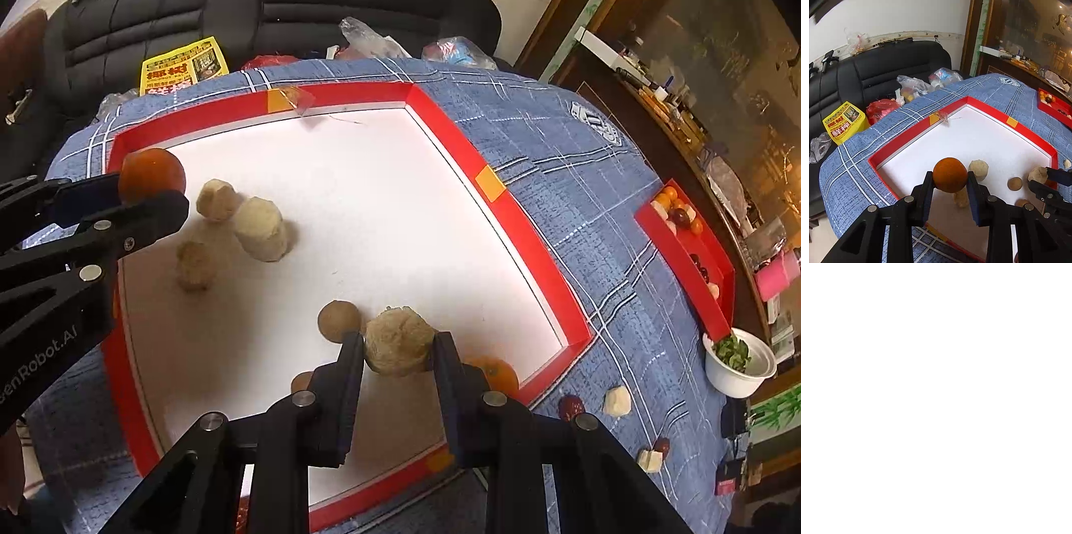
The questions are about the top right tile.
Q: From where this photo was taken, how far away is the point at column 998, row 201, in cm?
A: 6.5 cm
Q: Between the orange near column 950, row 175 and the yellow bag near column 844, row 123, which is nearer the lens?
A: The orange
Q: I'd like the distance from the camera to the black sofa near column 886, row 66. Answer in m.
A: 0.831 m
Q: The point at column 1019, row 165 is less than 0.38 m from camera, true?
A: Yes
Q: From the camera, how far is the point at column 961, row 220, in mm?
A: 122 mm
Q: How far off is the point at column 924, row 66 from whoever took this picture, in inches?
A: 40.1 in
